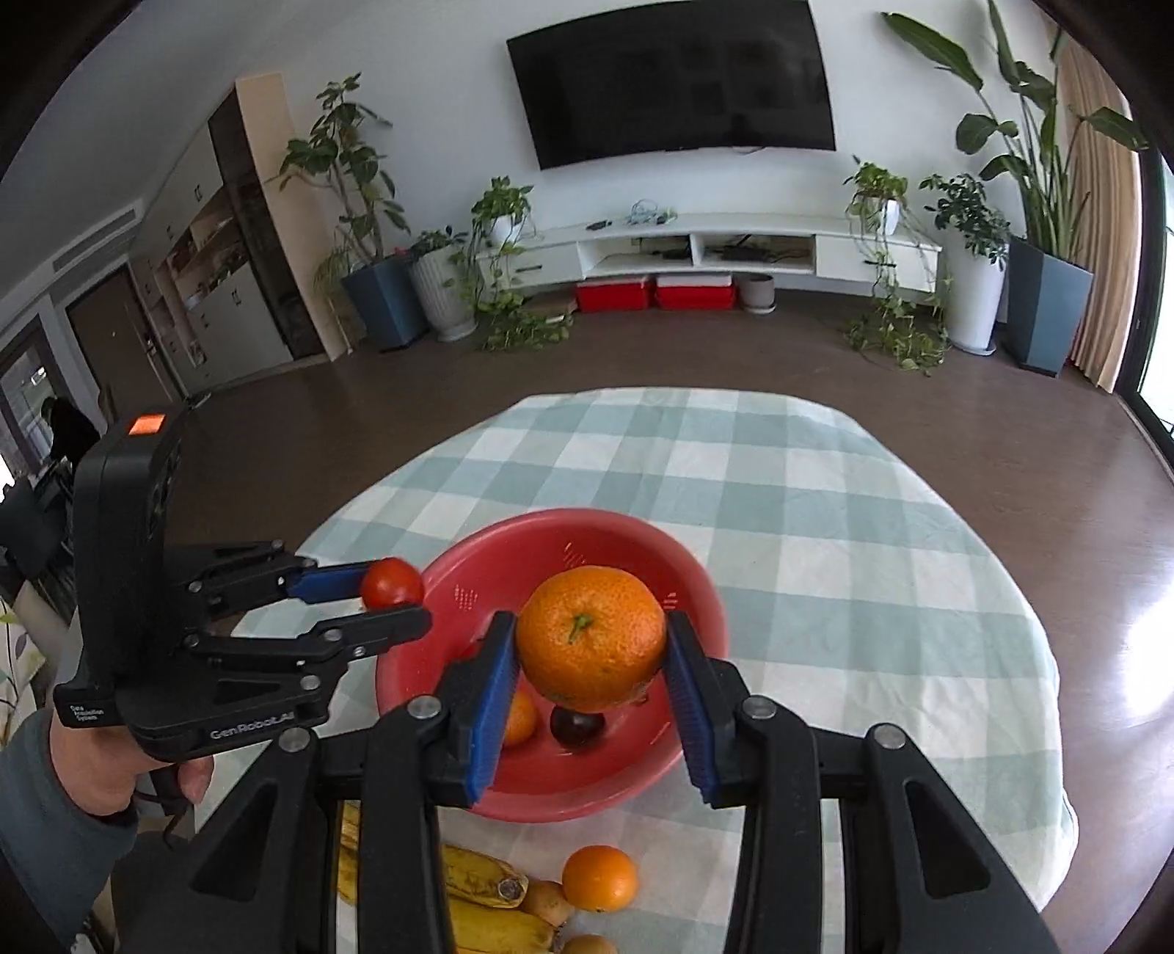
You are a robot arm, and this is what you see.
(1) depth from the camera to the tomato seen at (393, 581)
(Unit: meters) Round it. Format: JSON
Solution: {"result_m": 0.20}
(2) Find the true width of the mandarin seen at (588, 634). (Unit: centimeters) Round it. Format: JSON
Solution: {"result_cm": 4}
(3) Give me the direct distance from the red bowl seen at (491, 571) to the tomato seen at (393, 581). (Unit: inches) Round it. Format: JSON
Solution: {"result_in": 4}
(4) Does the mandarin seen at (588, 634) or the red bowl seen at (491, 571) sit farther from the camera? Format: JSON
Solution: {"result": "red bowl"}
